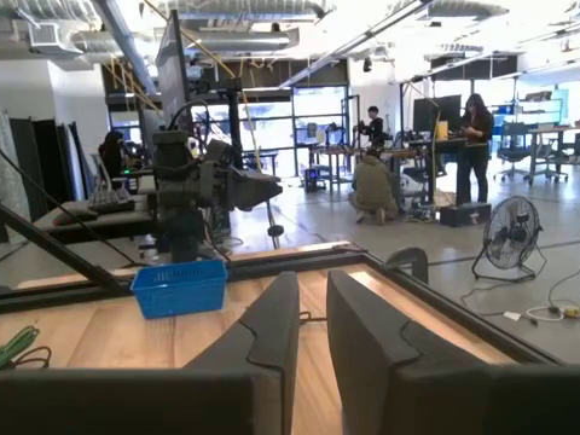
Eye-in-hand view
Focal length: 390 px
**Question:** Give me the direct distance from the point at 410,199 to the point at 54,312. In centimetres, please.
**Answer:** 476.0

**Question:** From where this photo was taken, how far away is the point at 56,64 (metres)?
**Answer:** 4.827

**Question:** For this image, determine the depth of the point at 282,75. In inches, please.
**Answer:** 210.6

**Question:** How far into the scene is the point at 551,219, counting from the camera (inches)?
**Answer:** 169.6

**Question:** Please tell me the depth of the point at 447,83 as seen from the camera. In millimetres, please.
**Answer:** 5327

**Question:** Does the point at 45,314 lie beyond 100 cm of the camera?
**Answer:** nope

